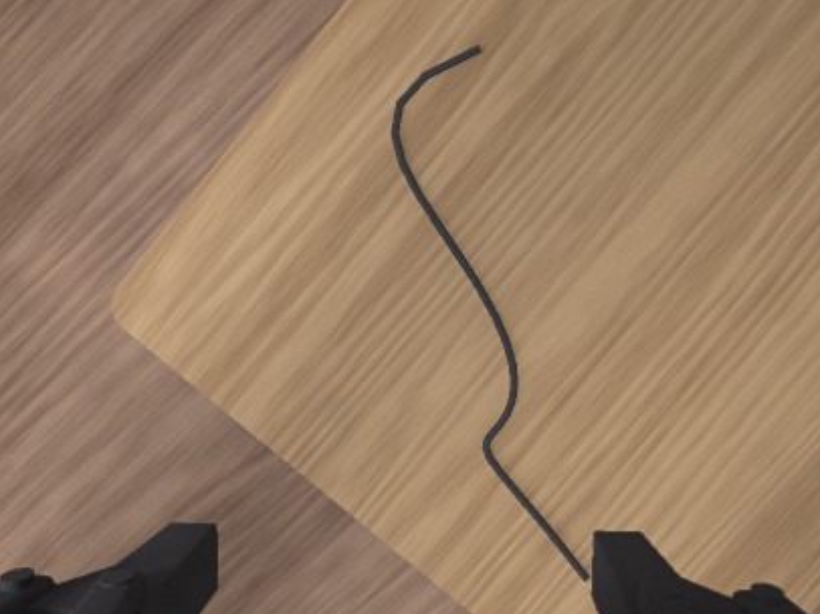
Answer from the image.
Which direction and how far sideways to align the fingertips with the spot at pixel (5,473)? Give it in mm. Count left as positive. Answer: 267
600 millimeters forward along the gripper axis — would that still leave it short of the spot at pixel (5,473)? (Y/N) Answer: N
